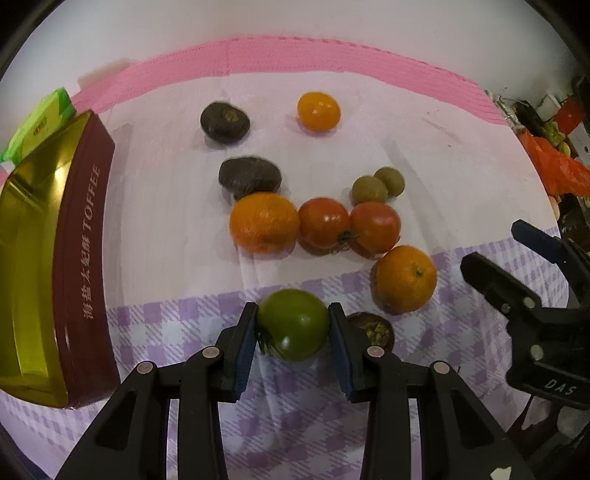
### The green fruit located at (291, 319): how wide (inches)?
1.4 inches.

